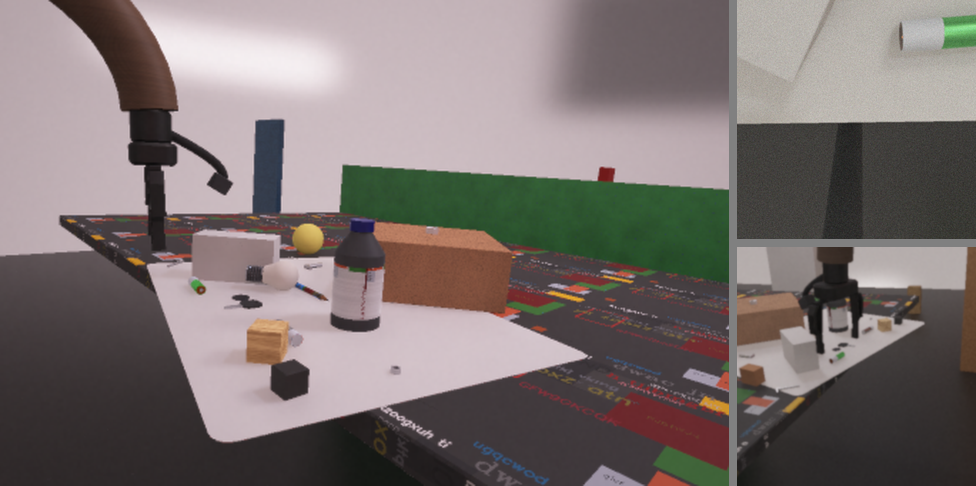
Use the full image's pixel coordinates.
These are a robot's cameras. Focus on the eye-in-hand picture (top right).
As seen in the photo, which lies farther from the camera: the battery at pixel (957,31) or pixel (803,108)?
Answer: Pixel (803,108)
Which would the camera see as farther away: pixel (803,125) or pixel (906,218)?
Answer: Pixel (906,218)
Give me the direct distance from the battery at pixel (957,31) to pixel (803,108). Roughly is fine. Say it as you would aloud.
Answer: Ninety millimetres
